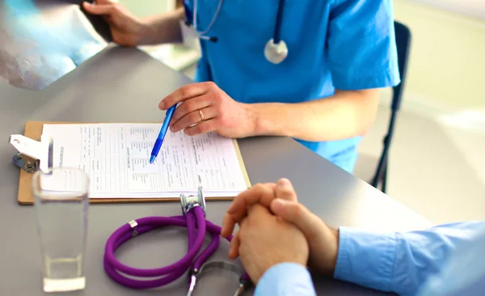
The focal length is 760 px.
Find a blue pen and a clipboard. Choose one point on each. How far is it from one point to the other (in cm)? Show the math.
Blue pen: at (162, 133), depth ~ 111.5 cm
Clipboard: at (45, 145), depth ~ 109.7 cm
Offset across the image ~ 16.8 cm
Depth offset = 111.5 - 109.7 = 1.8 cm
Distance = sqrt(offset across the image**2 + depth offset**2) = sqrt(16.8**2 + 1.8**2) = 16.9 cm
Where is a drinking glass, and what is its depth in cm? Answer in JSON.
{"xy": [61, 226], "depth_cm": 87.4}
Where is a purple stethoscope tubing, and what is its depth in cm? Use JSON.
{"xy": [168, 271], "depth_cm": 91.0}
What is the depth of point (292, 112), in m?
1.246
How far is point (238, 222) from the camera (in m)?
0.979
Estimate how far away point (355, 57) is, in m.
1.281
